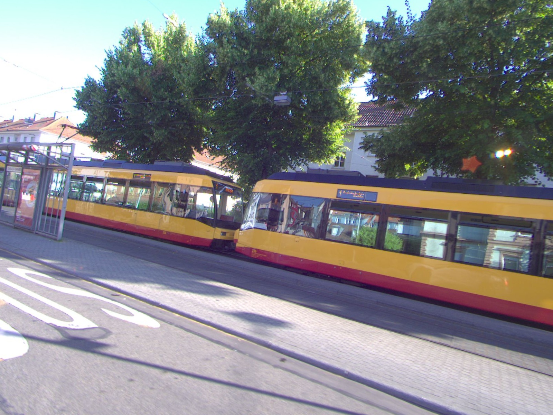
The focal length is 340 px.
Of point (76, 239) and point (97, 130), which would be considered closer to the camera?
point (76, 239)

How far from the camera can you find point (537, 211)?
784 centimetres

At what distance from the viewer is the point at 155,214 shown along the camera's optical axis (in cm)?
1458

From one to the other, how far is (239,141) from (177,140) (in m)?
6.13

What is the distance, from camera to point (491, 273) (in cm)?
810

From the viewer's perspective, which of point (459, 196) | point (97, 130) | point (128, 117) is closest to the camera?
point (459, 196)

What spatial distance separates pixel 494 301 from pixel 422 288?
5.29ft

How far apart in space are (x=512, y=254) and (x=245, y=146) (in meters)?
13.3

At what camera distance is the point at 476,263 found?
8.29 meters

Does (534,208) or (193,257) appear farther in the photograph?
(193,257)

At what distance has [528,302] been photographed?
7.66 m

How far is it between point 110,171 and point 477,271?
15782 millimetres

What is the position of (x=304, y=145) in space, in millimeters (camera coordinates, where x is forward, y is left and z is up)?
(18596, -1543, 3232)

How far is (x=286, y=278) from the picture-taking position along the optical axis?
369 inches

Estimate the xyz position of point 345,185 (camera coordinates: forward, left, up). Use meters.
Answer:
(10.54, -2.14, 0.66)

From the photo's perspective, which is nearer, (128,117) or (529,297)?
(529,297)

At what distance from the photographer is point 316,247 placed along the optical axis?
10.6m

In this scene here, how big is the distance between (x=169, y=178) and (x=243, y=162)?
15.4 feet

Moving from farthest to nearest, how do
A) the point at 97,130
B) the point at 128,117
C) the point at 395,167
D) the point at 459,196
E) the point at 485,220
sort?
the point at 97,130 → the point at 128,117 → the point at 395,167 → the point at 485,220 → the point at 459,196

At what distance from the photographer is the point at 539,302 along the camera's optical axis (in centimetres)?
753

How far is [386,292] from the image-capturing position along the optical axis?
413 inches

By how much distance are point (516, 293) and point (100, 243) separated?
12.1 m

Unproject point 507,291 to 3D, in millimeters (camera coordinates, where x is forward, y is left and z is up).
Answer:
(7883, -5443, -1896)
